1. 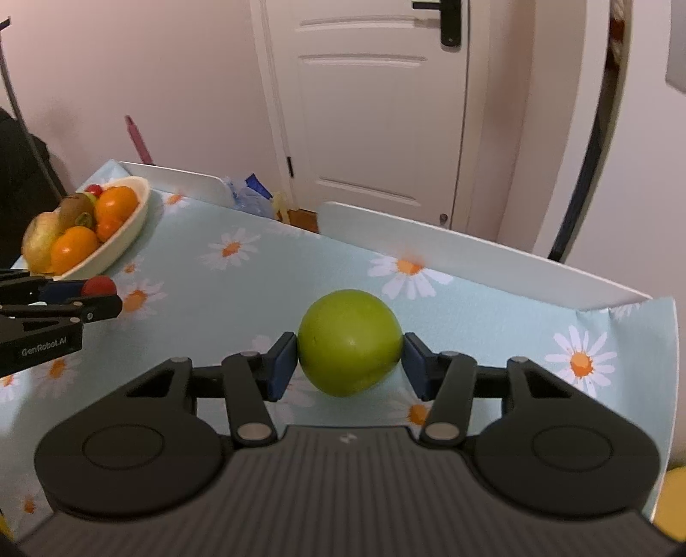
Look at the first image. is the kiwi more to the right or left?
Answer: Left
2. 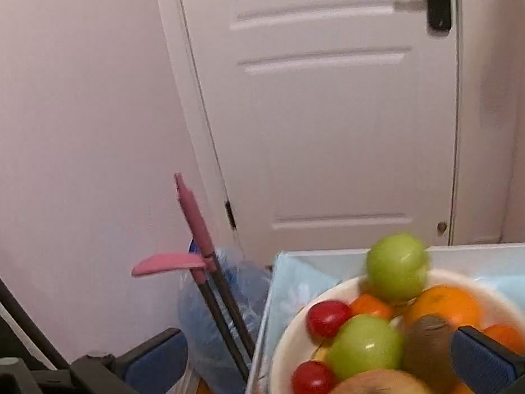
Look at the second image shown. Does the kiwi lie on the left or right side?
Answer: Right
